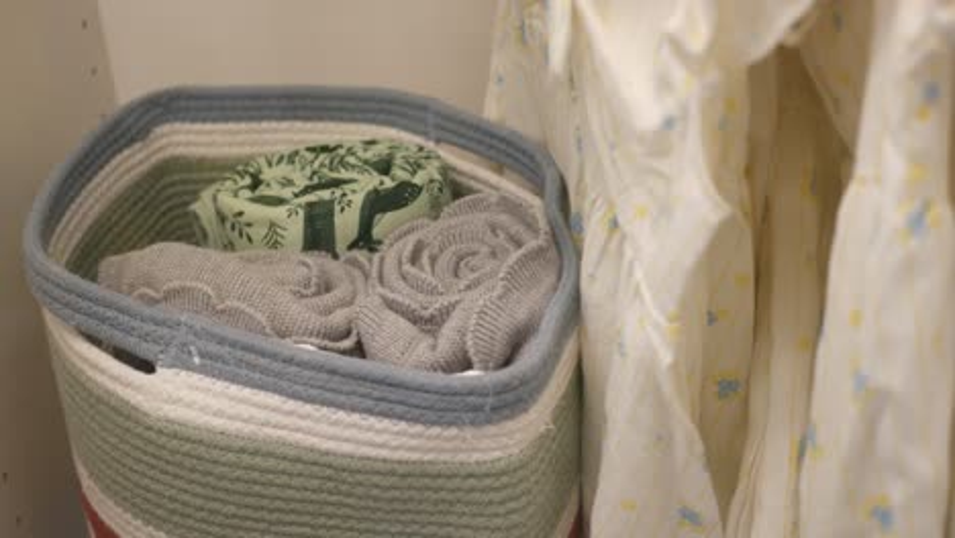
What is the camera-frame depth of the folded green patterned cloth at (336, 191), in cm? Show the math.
Edge pixels: (194, 215), (450, 183)
Physical span across the line of sight ≈ 24.3 cm
Apparent span = √((450 - 194)² + (215 - 183)²) = 258 px
Focal length ≈ 970 px
Distance = focal length · physical span / apparent span = 970 · 24.3 / 258 = 91.4 cm
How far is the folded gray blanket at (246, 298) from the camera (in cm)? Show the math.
Edge pixels: (99, 263), (355, 317)
Physical span across the line of sight ≈ 22.0 cm
Apparent span = √((355 - 99)² + (317 - 263)²) = 262 px
Distance = focal length · physical span / apparent span = 970 · 22.0 / 262 = 81.5 cm
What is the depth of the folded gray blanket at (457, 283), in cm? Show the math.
Edge pixels: (365, 284), (557, 284)
Physical span across the line of sight ≈ 15.9 cm
Apparent span = 557 - 365 = 192 px
Distance = focal length · physical span / apparent span = 970 · 15.9 / 192 = 80.3 cm
